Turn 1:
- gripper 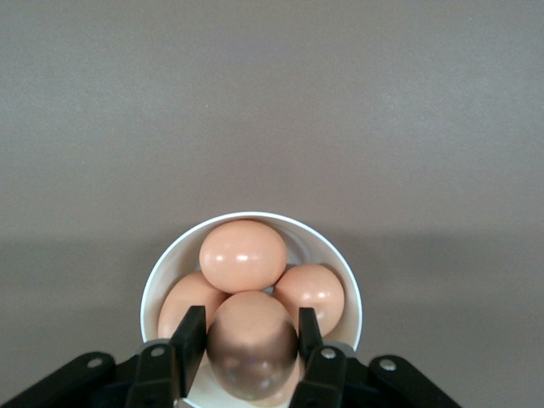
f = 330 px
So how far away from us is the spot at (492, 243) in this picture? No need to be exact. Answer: The spot at (492, 243) sits 9 inches from the camera.
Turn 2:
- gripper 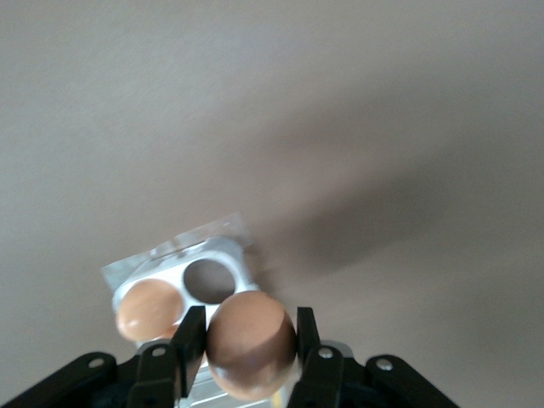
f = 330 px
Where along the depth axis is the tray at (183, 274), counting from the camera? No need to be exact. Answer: By my estimate, the tray at (183, 274) is 10 inches from the camera.
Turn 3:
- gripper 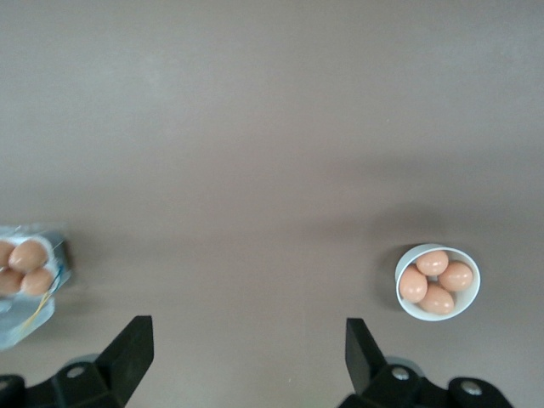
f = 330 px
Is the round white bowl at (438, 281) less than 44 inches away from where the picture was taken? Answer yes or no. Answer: yes
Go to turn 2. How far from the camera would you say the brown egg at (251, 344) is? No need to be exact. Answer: The depth of the brown egg at (251, 344) is 6 inches.
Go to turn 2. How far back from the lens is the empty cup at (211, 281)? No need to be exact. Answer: By my estimate, the empty cup at (211, 281) is 11 inches from the camera.
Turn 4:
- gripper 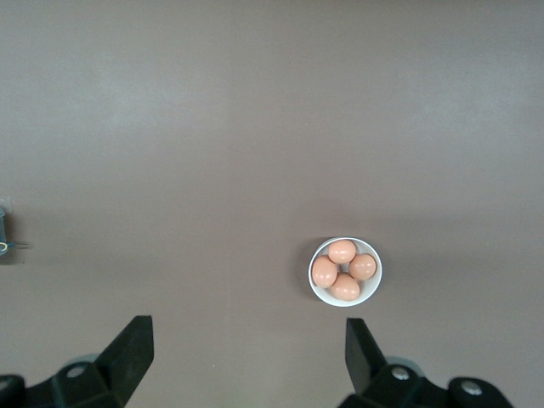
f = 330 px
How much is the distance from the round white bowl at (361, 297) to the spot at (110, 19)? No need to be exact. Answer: The real-world distance between the round white bowl at (361, 297) and the spot at (110, 19) is approximately 23 inches.
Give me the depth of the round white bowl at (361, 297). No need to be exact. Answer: Along the camera's viewing axis, the round white bowl at (361, 297) is 21 inches out.
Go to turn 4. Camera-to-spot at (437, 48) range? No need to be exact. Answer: The distance from the camera to the spot at (437, 48) is 20 inches.
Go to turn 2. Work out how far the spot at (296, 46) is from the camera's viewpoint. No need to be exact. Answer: The spot at (296, 46) has a depth from the camera of 9 inches.
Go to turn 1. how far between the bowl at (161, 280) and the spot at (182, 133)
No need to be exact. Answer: The estimated distance from the spot at (182, 133) to the bowl at (161, 280) is 4 inches.
